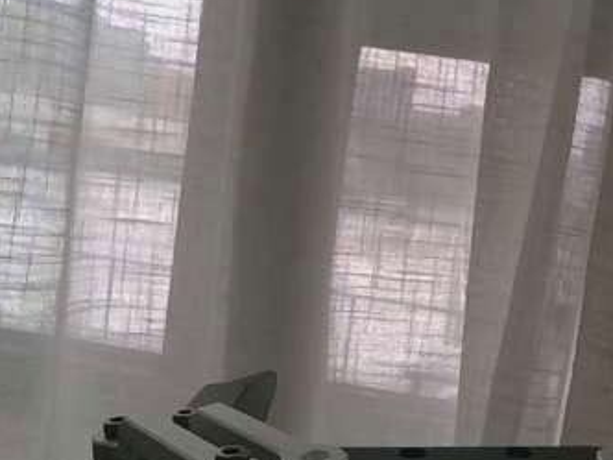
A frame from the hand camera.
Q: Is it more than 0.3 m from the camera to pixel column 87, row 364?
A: Yep
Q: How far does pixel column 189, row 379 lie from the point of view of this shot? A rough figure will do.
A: Roughly 0.52 m
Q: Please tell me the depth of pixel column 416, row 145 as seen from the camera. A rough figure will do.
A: Roughly 0.48 m
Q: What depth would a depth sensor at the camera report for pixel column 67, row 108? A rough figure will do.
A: Roughly 0.48 m
